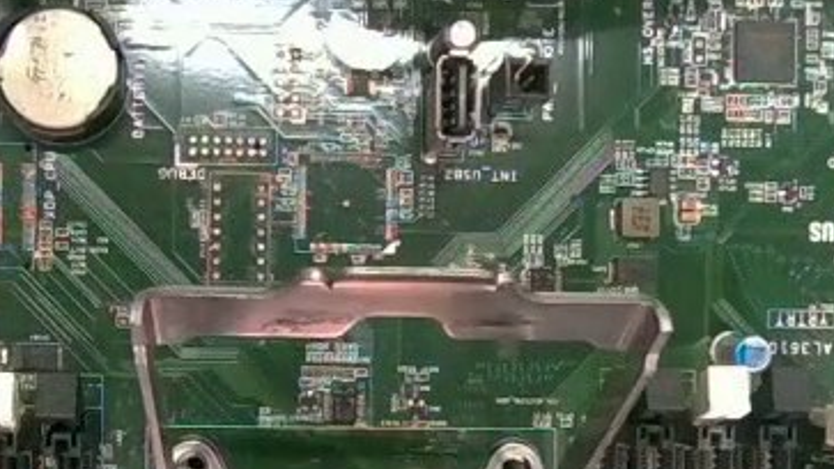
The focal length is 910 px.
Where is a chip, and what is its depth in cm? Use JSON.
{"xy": [766, 49], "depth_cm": 16.1}
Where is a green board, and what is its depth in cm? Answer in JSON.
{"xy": [685, 164], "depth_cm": 16.1}
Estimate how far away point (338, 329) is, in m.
0.16
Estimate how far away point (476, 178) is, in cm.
16.0
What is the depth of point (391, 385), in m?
0.16
